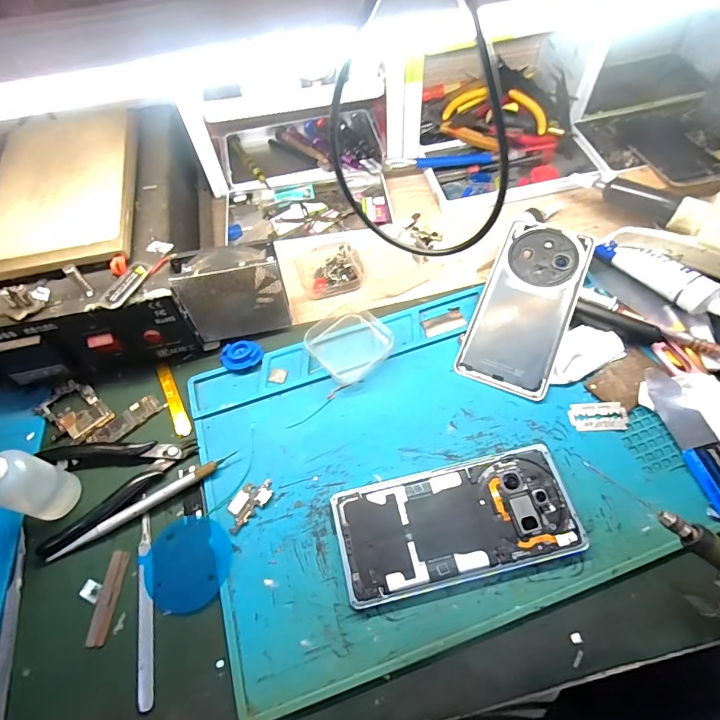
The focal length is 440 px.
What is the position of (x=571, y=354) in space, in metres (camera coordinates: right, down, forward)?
(0.175, -0.005, 0.360)

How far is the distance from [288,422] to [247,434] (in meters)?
0.034

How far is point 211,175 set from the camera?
1.528 feet

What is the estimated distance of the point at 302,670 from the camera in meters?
0.267

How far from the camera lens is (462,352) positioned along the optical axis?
0.372 meters

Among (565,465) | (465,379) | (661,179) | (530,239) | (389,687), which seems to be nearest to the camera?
(389,687)

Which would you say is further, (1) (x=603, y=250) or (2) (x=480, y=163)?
(2) (x=480, y=163)

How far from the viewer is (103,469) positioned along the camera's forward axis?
0.341 metres

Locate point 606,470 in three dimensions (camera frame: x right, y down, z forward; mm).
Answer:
(181, 81, 320)

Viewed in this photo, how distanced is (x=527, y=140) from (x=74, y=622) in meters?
0.600

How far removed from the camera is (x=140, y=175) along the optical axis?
376mm

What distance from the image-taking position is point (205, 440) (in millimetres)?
347

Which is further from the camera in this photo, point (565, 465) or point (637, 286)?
point (637, 286)

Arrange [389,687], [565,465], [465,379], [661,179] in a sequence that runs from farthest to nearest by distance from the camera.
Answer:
[661,179] → [465,379] → [565,465] → [389,687]

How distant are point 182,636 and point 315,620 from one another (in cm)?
8.8

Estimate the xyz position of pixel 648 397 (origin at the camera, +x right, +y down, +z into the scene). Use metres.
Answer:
(0.226, 0.029, 0.341)

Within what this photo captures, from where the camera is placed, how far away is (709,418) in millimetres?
330

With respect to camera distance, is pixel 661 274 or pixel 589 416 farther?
pixel 661 274

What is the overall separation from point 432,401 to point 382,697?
0.647 ft

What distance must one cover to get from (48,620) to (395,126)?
0.520 metres

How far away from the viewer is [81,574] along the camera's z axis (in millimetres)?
301

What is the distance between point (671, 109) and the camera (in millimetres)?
507

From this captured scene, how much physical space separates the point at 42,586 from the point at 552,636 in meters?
0.338
